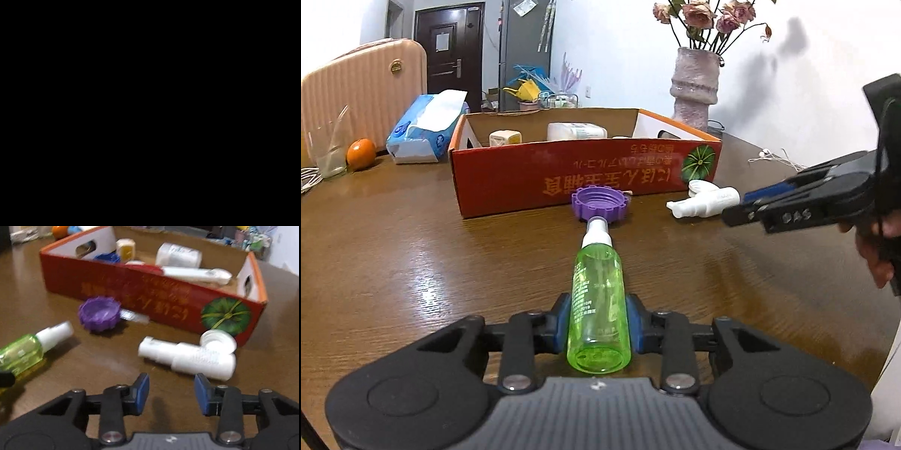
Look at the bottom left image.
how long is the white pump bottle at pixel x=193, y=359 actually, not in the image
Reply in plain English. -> 9.8 cm, roughly.
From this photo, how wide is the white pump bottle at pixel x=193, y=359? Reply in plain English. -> Somewhere near 2.9 cm.
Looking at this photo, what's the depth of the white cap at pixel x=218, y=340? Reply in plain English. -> The camera is 23.3 cm from the white cap at pixel x=218, y=340.
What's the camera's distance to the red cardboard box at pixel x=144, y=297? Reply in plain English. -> Estimated at 24.4 cm.
